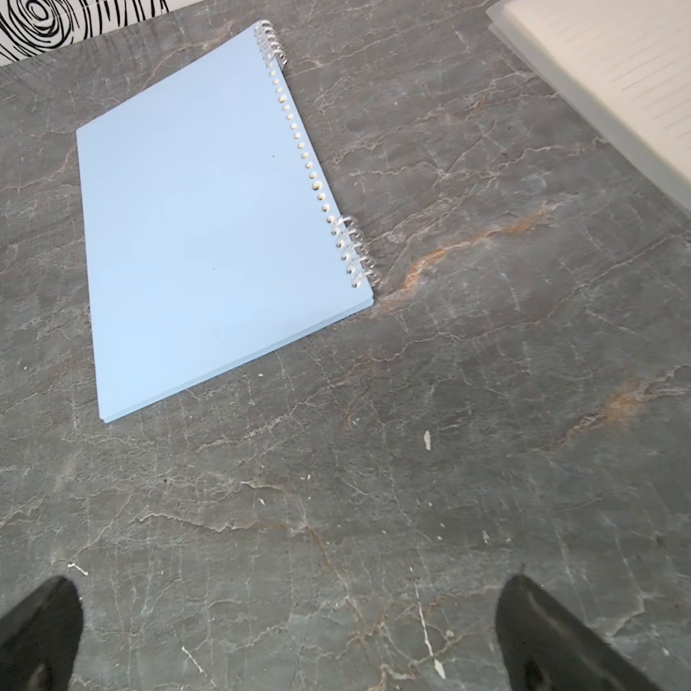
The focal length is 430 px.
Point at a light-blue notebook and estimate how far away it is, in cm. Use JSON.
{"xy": [227, 263], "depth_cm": 28.6}
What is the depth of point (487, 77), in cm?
27.5
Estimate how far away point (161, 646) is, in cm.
21.6
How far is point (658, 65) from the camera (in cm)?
23.8
